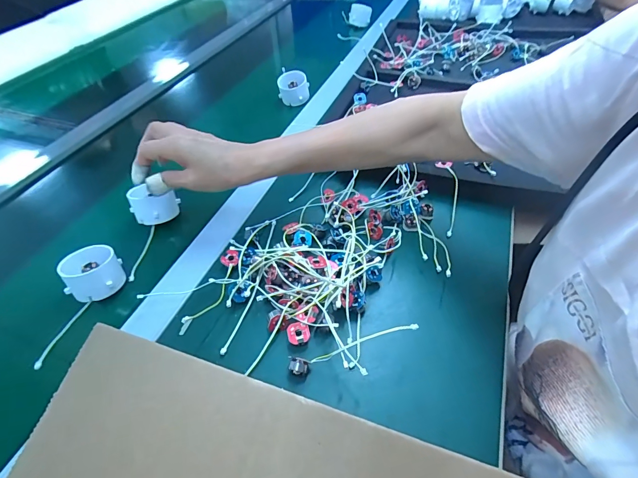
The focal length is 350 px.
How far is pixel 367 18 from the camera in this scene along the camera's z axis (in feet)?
2.88

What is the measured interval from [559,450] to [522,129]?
0.727ft

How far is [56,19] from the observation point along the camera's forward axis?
106.9 cm

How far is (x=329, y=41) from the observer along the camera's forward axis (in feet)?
3.50

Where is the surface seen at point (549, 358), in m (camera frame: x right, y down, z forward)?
(0.157, 0.082, 0.240)

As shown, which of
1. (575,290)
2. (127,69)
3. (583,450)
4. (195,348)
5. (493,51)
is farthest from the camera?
(127,69)

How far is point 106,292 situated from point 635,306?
41.2 centimetres

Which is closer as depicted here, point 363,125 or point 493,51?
point 363,125

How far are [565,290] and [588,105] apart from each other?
119 millimetres

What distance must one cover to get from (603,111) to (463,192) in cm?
21.3

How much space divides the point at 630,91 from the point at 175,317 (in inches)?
14.79

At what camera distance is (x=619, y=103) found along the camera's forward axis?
20.5 cm

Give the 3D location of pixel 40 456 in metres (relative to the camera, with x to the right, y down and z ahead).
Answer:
(-0.179, 0.140, 0.227)

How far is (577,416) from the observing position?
21.0 cm

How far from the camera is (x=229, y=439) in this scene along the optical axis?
0.717 feet

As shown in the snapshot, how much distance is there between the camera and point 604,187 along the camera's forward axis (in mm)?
210

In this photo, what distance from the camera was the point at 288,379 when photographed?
300 millimetres

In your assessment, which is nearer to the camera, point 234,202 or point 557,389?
point 557,389

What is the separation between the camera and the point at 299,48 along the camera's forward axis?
3.351ft

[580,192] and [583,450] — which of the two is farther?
[580,192]

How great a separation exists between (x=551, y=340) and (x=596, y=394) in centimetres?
3.9

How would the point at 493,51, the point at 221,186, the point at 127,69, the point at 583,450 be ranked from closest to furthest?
1. the point at 583,450
2. the point at 221,186
3. the point at 493,51
4. the point at 127,69

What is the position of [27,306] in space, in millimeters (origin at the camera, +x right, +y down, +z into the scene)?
(-334, 77, 404)
